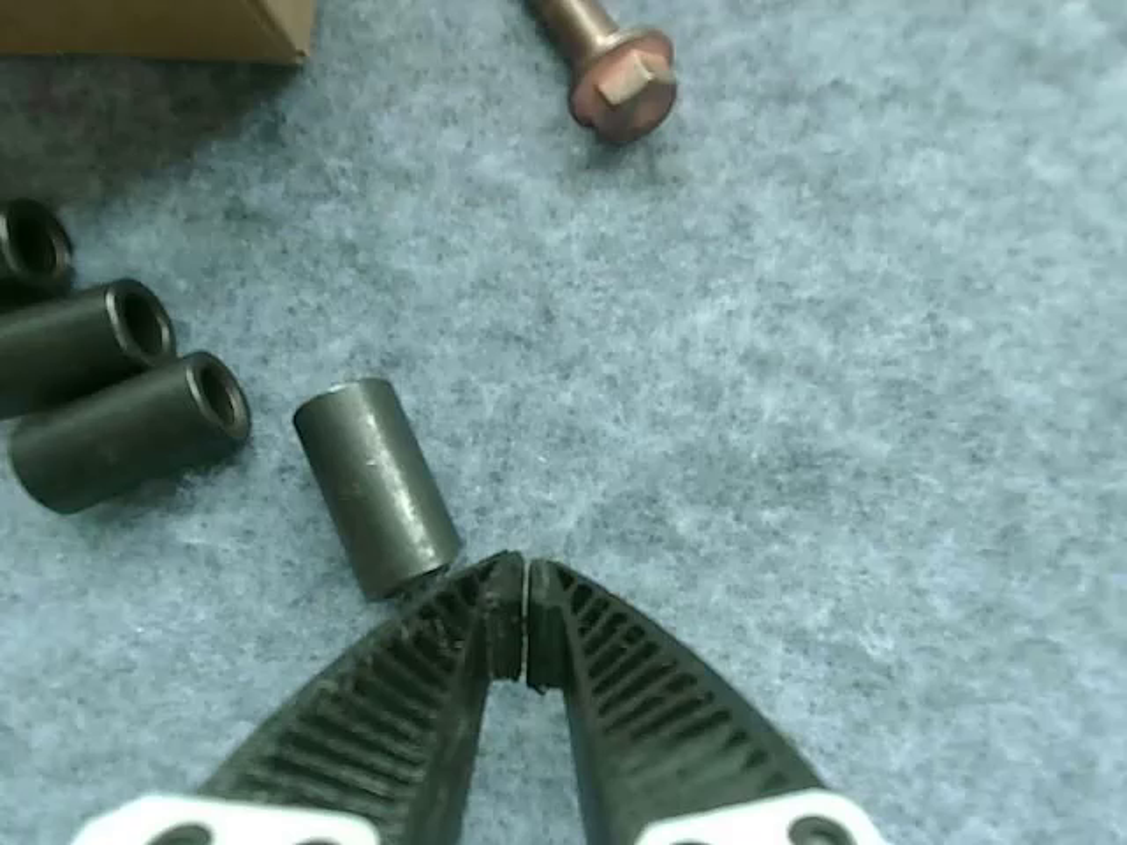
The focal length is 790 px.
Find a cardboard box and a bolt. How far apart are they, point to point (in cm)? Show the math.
Cardboard box: pixel (249, 30), depth ≈ 14.3 cm
Bolt: pixel (624, 83), depth ≈ 13.3 cm
Offset across the image ≈ 6.8 cm
Depth offset = 14.3 - 13.3 = 1.0 cm
Distance = sqrt(offset across the image^2 + depth offset^2) = sqrt(6.8^2 + 1.0^2) = 6.9 cm
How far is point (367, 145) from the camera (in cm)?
15.2
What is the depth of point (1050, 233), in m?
0.14
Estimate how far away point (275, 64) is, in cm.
15.7
